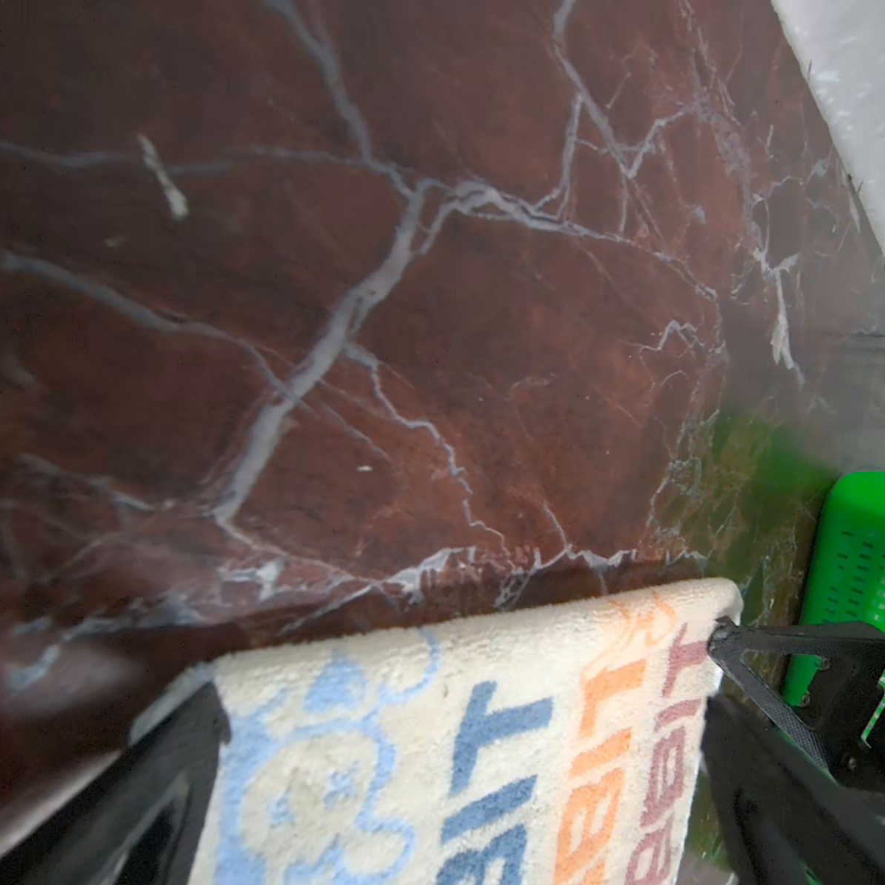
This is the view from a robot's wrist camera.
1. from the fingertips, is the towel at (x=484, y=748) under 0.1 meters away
yes
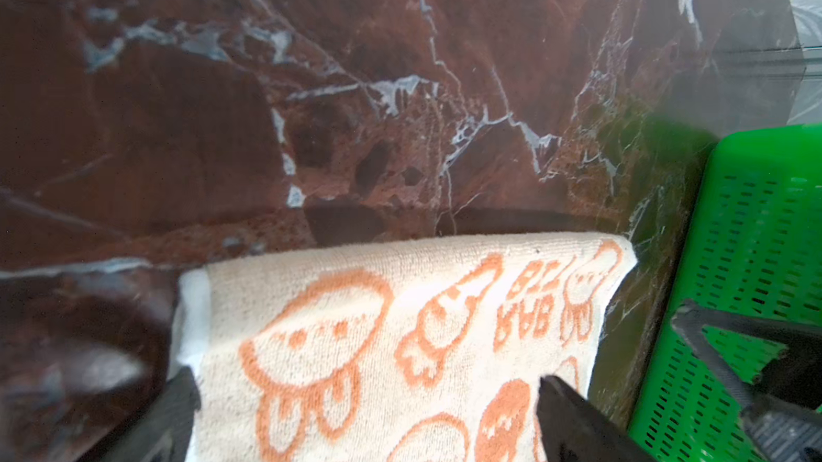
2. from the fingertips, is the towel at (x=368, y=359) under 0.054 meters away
yes
